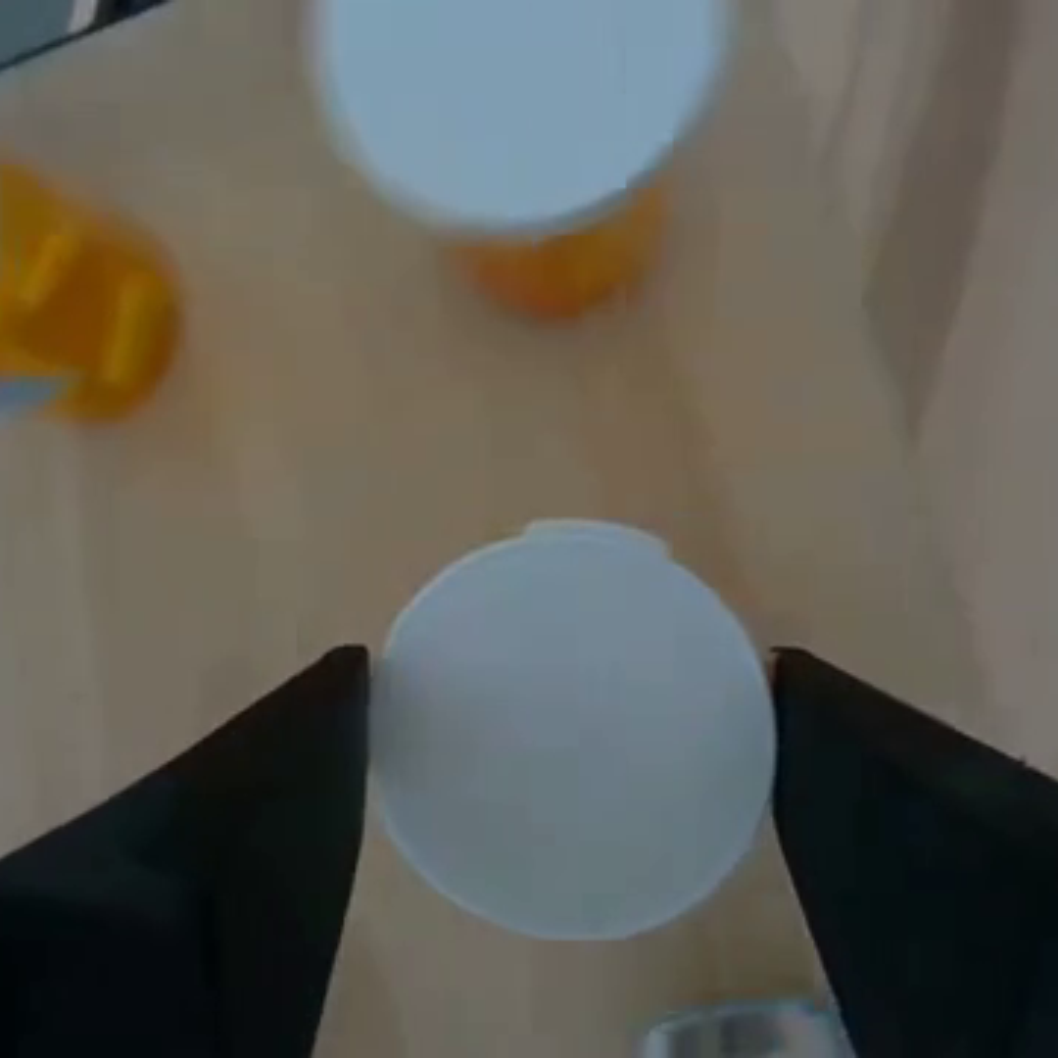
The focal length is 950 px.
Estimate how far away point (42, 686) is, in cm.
18.1
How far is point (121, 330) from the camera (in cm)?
16.3
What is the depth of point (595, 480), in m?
0.166
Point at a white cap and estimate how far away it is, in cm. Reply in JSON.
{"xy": [574, 695], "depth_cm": 9.7}
